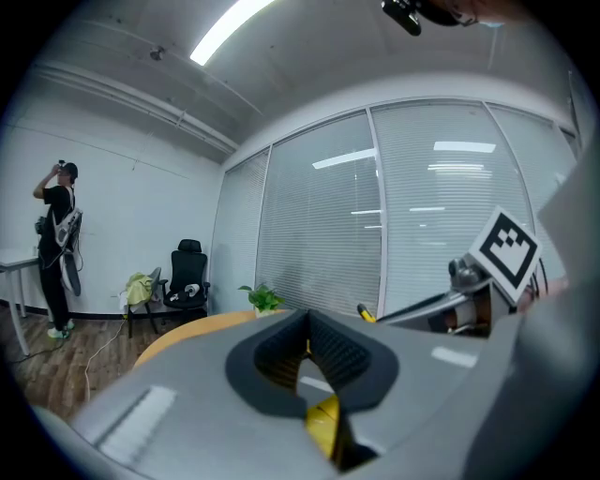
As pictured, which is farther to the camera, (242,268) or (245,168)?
(245,168)

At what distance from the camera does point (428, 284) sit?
2.010 feet

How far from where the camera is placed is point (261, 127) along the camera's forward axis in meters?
1.70

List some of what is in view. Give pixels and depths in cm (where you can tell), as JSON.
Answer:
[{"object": "yellow box", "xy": [325, 425]}, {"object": "standing person", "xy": [56, 248]}, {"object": "small potted plant", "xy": [264, 301], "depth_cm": 66.2}]

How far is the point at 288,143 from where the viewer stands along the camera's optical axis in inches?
53.03

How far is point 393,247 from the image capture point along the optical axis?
0.75 m

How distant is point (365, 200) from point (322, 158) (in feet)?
1.75

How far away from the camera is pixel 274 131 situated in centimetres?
151.2

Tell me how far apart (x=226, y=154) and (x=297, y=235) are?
7.525 feet

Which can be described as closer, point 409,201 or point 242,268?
point 409,201

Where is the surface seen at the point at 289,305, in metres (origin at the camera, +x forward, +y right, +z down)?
(1.061, -0.111, 0.528)

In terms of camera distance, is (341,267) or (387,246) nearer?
(387,246)

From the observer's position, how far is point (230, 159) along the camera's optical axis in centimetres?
203.2

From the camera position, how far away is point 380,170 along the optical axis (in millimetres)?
829

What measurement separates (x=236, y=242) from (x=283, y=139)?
1290 mm

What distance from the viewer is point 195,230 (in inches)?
72.72

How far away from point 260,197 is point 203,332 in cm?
127.9

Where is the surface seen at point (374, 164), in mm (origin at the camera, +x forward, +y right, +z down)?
(858, 497, -520)
